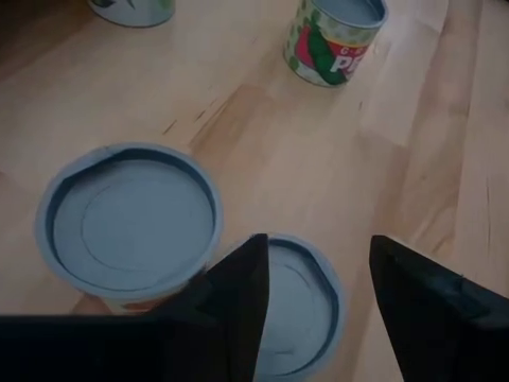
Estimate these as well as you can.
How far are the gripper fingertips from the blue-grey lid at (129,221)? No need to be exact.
8 cm.
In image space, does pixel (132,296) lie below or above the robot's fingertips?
Below.
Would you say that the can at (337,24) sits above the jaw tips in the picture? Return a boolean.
True.
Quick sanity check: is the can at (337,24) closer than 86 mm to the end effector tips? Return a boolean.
False
